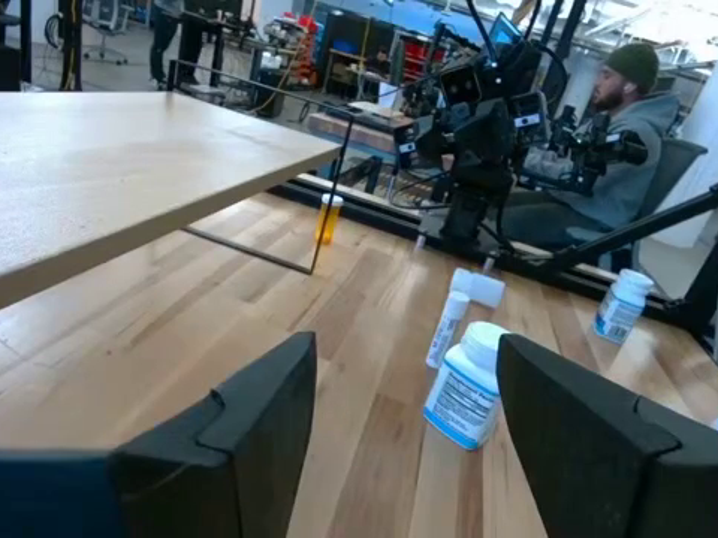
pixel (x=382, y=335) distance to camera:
47 cm
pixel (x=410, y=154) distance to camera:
59 cm
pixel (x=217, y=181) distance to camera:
28 cm
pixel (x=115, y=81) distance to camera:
373 cm
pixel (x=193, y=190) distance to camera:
26 cm
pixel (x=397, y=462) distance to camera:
32 cm
